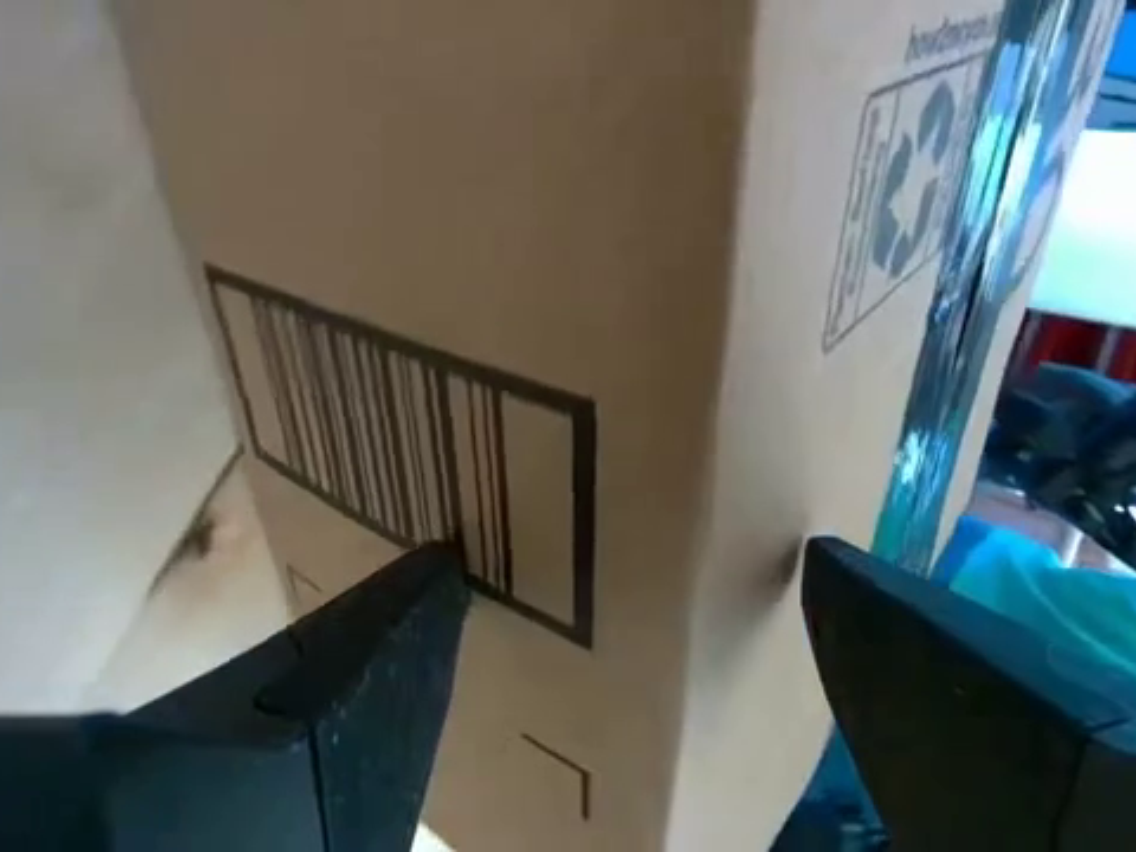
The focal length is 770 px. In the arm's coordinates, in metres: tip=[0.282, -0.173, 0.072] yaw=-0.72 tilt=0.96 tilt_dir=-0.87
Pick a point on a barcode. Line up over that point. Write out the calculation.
Barcode: at (405, 462)
Going straight down, the gripper lands at: (609, 566)
Gap right in the picture ~ -0.016 m
Gap up in the picture ~ 0.017 m
Picture right, in the arm's axes = (cos(yaw), sin(yaw)) = (cos(-0.72), sin(-0.72)) = (0.752, -0.659)
Picture up, in the arm's axes = (-sin(yaw), cos(yaw)) = (0.659, 0.752)
Move = gap right * picture right + gap up * picture up = -0.016 * (0.752, -0.659) + 0.017 * (0.659, 0.752) = (-0.001, 0.023) m
Goal = tip + move = (0.282, -0.173) + (-0.001, 0.023) = (0.281, -0.150) m
Distance to move = sqrt((-0.001)**2 + 0.023**2) = 0.023 m
Lined up before moving (within 0.02 m)? 0.023 >= 0.02, so no
